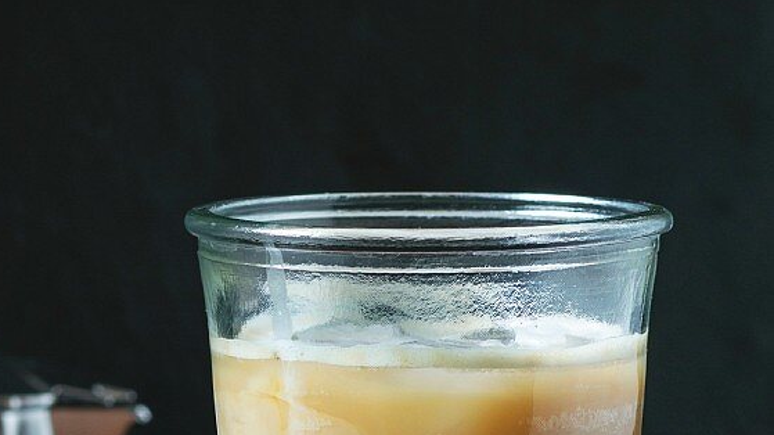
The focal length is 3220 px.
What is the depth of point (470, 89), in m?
0.870
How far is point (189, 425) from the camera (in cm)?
89.5
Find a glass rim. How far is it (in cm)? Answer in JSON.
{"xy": [428, 222], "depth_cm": 64.9}
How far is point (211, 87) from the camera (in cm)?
88.4
